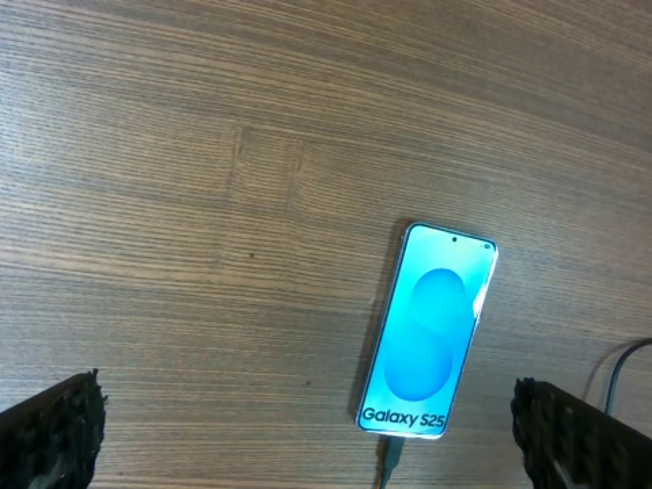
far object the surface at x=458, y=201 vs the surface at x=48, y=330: surface at x=458, y=201
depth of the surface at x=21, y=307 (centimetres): 23.6
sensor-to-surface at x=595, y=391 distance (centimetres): 36.6
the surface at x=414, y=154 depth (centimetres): 28.8
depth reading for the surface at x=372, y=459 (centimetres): 31.4
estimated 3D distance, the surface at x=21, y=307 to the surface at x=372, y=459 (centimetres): 24.6
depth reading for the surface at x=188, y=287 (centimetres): 26.0
